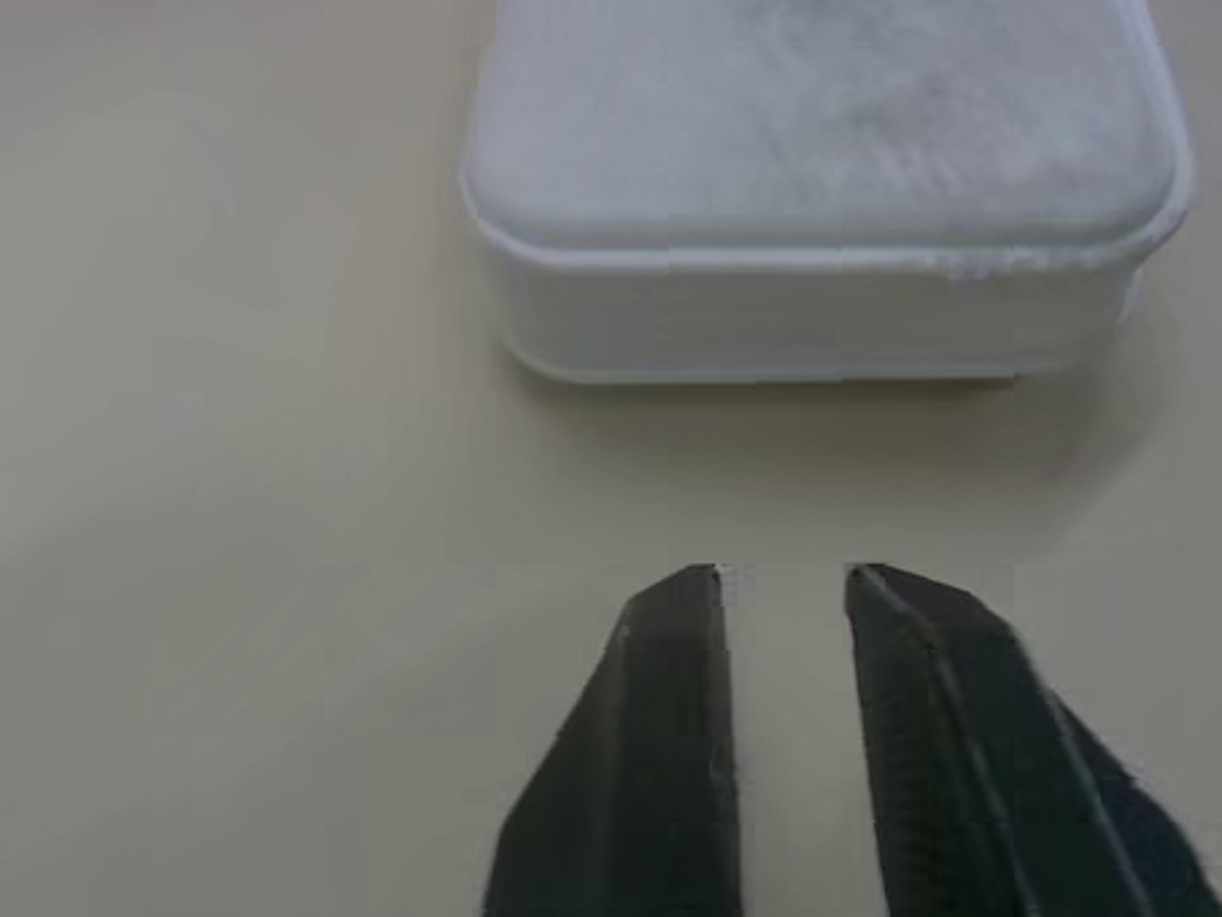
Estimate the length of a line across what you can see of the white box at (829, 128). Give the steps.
True size ≈ 7.9 cm
Opposite edges: (470, 128), (1182, 128)
Size in pixels = 1182 - 470 = 712 px
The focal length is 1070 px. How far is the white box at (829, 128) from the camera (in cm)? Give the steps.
Distance from the camera = focal length × true size / size in pixels = 1070 × 7.9 / 712 = 11.9 cm
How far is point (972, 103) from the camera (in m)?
0.12
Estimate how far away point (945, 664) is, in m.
0.07
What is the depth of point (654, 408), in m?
0.14
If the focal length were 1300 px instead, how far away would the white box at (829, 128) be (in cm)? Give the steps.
Distance from the camera = focal length × true size / size in pixels = 1300 × 7.9 / 712 = 14.4 cm
